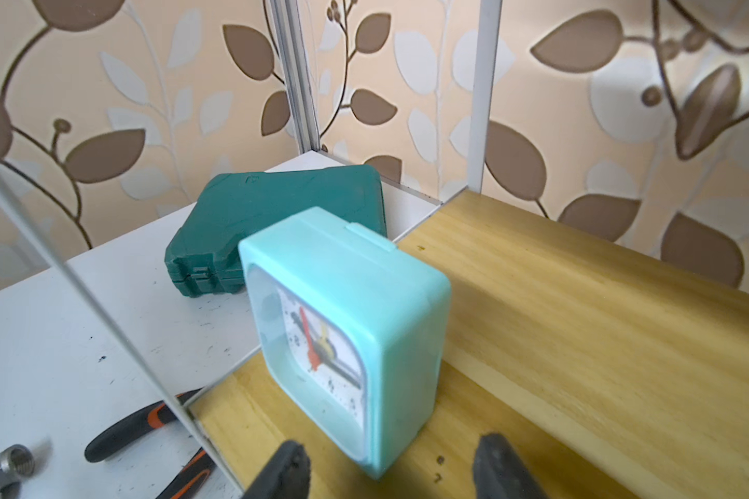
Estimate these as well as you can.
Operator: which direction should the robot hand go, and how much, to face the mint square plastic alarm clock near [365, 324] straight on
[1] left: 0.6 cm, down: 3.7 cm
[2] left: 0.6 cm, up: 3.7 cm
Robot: 2
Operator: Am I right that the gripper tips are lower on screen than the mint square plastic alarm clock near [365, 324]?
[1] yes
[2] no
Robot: 1
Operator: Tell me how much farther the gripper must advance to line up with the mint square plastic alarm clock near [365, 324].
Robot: 0.7 cm
